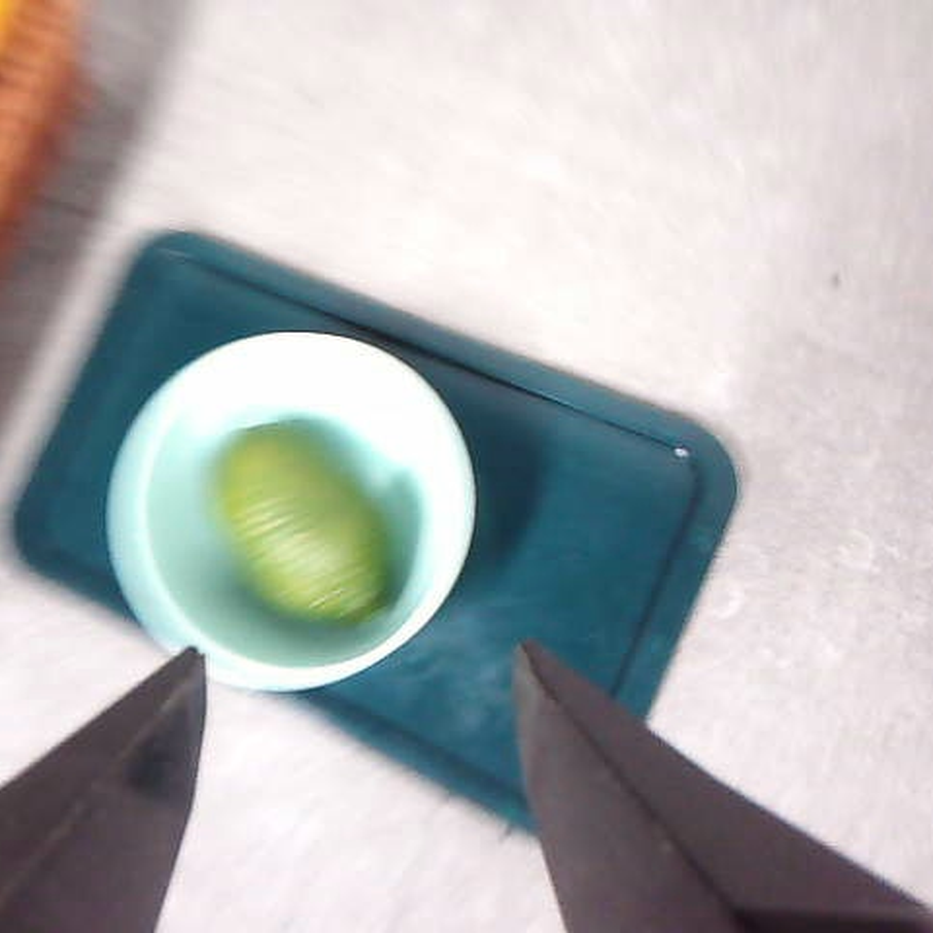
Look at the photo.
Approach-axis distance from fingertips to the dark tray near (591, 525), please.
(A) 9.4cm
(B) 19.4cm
(B) 19.4cm
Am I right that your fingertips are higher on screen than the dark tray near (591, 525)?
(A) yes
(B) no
(B) no
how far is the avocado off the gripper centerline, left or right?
1.9cm left
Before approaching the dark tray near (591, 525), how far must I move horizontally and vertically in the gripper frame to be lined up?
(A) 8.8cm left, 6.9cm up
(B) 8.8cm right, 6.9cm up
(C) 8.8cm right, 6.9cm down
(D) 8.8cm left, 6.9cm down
(C) 8.8cm right, 6.9cm down
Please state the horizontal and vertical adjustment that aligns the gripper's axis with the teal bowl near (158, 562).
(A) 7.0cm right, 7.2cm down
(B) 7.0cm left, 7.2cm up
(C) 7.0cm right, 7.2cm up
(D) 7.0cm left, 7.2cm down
(D) 7.0cm left, 7.2cm down
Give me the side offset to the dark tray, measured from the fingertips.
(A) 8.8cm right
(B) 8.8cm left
(A) 8.8cm right
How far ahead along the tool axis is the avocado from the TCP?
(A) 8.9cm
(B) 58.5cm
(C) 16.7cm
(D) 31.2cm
(C) 16.7cm
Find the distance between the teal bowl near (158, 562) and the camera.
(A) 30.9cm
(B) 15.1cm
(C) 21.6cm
(A) 30.9cm
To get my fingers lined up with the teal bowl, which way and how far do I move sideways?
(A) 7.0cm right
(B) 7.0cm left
(B) 7.0cm left
